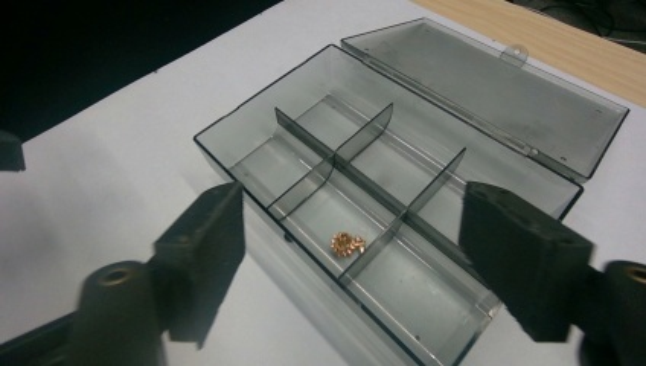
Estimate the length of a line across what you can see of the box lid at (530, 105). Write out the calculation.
Real size ≈ 17.8 cm
Edges: (394, 25), (606, 150)
Size in pixels = √((606 − 394)² + (150 − 25)²) = 246 px
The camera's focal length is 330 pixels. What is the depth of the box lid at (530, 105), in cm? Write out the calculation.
Depth = focal length × real size ÷ size in pixels = 330 × 17.8 ÷ 246 = 23.9 cm
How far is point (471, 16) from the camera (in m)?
0.32
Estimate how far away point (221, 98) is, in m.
0.28
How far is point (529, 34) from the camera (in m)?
0.30
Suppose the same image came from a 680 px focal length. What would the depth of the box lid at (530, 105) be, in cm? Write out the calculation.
Depth = focal length × real size ÷ size in pixels = 680 × 17.8 ÷ 246 = 49.2 cm
